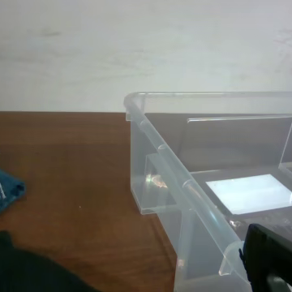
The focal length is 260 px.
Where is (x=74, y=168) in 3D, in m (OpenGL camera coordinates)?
(-0.115, -0.037, -0.417)

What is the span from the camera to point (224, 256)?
0.464ft

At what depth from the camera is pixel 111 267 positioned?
0.27 metres

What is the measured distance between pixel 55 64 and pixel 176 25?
0.27 m

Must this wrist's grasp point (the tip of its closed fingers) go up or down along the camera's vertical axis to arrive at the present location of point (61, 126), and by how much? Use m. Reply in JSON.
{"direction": "up", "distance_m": 0.076}

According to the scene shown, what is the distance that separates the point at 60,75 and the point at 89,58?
75 millimetres

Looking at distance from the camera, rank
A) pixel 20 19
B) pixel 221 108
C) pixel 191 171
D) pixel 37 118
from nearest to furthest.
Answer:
pixel 221 108 → pixel 191 171 → pixel 20 19 → pixel 37 118

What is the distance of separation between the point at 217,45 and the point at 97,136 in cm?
34.8

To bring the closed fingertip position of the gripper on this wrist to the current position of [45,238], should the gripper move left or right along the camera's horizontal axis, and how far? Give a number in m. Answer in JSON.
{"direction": "left", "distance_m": 0.105}

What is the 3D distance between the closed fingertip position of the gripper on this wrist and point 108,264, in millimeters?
205

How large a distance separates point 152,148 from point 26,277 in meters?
0.17

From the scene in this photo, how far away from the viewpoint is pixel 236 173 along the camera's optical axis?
45.4 cm

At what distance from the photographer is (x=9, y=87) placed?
0.55 meters

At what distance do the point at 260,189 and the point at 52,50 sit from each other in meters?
0.47

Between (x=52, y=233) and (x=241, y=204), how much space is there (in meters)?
0.26

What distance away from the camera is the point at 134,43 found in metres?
0.57

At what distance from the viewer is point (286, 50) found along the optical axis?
0.67 m

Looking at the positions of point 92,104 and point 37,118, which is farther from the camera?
point 92,104

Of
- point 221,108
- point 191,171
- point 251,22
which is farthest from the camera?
point 251,22

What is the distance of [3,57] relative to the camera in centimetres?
52.2

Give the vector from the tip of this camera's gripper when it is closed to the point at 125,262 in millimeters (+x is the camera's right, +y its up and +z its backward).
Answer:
(-12, -91, -187)

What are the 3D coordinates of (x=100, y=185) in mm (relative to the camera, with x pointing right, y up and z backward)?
(-69, -59, -390)

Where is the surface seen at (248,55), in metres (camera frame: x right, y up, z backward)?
(0.241, 0.214, -0.650)

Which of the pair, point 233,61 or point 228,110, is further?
point 233,61

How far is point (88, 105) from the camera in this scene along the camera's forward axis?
0.62 metres

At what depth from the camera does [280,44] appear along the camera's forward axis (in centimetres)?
65.4

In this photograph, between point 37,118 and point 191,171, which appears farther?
point 37,118
